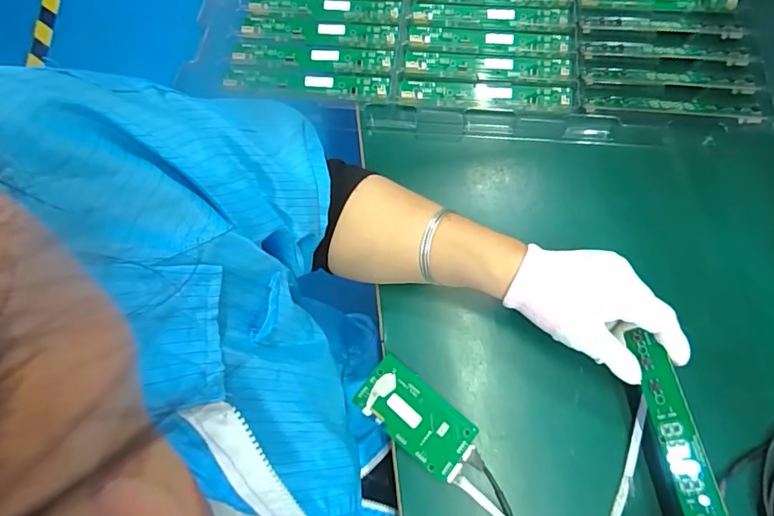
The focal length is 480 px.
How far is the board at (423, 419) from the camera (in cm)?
39.1
